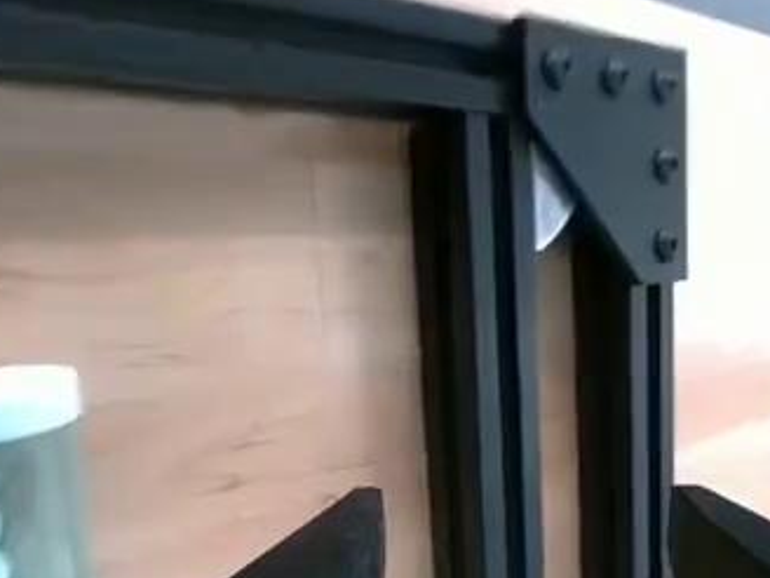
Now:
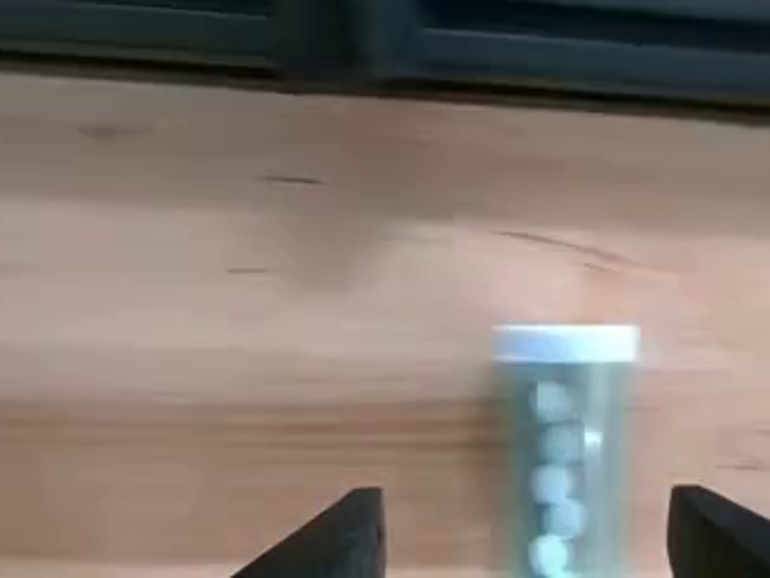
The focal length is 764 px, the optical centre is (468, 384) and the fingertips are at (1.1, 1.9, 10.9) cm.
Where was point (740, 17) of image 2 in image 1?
out of view
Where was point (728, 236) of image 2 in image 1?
[163, 233]
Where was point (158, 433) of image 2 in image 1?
out of view
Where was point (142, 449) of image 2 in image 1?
out of view
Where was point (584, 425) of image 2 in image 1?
[20, 496]
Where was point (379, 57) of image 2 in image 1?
out of view
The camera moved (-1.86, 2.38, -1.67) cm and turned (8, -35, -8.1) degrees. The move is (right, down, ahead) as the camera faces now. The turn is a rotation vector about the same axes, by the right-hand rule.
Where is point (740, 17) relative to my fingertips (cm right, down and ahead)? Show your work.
In image 1: out of view, so can't triangulate
Estimated depth ≈ 14.1 cm
Right of the camera = (x - centre x) * depth / focal length = (740 - 468) * 14.1 / 764 = 5.0 cm
Down from the camera = (y - centre y) * depth / focal length = (17 - 384) * 14.1 / 764 = -6.8 cm
Offset = (right, down, depth) - fingertips = (5.0, -6.8, 14.1) - (1.1, 1.9, 10.9) = (3.9, -8.7, 3.2) cm
If I closed now, would that point be between the fingertips? no
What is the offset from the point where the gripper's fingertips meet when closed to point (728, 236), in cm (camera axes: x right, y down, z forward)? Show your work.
In image 1: (163, 233)
Lens distortion: small
With the camera's turn undone = (163, 233) rotated by (-8, 35, 8.1) degrees = (663, 342)
Shift in y = 342 - 236 = 106 px
Pixels from centre = 342 - 384 = -42 px
Depth = (focal length * move down - pixels from centre * move ahead) / shift = (764 * 2.38 - (-42) * (-1.67)) / 106 = (1818.32 - 70.14) / 106 = 1748.18 / 106 = 16.5 cm
Right of the camera = (x - centre x) * depth / focal length = (728 - 468) * 16.5 / 764 = 5.6 cm
Down from the camera = (y - centre y) * depth / focal length = (236 - 384) * 16.5 / 764 = -3.2 cm
Offset = (right, down, depth) - fingertips = (5.6, -3.2, 16.5) - (1.1, 1.9, 10.9) = (4.5, -5.1, 5.6) cm
If I closed now, would that point be between the fingertips? no
